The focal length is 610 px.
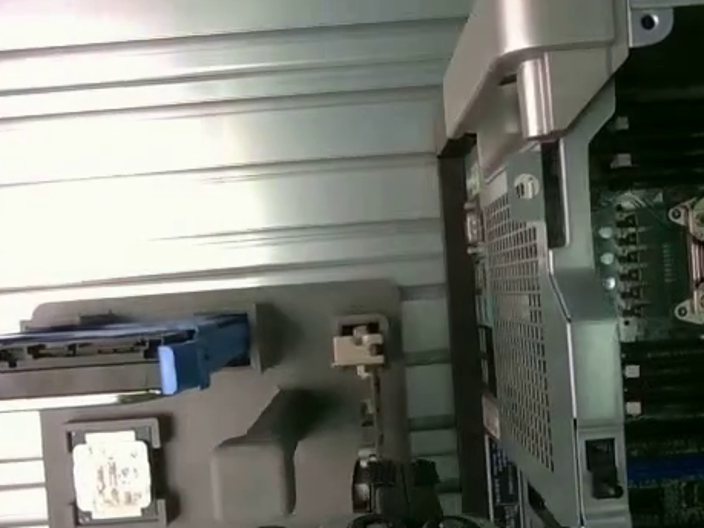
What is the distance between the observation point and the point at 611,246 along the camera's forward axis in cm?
34.4

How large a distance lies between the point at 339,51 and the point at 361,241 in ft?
0.373

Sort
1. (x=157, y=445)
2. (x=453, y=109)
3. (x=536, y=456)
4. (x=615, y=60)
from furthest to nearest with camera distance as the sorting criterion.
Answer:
(x=157, y=445) > (x=453, y=109) > (x=536, y=456) > (x=615, y=60)

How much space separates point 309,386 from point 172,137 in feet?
0.553

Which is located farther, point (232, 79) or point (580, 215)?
point (232, 79)

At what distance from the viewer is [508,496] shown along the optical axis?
338mm

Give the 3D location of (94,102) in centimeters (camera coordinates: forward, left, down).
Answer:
(36.9, 15.4, -9.6)

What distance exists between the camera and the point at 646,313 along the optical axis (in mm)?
342

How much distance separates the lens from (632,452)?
0.339 m

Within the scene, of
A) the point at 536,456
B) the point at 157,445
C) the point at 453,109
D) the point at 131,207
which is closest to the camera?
the point at 536,456

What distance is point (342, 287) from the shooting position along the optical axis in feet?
1.168

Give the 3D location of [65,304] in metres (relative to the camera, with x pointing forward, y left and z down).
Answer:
(0.361, 0.170, 0.024)

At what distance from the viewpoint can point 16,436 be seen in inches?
14.15

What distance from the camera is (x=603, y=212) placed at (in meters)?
0.346

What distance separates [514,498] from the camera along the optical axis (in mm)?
338

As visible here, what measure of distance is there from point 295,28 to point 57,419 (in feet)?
0.889

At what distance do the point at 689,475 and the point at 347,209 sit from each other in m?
0.254

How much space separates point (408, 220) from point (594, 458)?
19.7cm

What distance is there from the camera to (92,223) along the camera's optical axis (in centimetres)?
36.5

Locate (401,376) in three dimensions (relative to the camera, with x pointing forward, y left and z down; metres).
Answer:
(0.356, -0.029, 0.067)

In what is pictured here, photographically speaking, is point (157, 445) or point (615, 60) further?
point (157, 445)

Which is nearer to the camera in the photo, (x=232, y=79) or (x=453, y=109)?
(x=453, y=109)

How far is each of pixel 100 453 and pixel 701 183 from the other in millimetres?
378
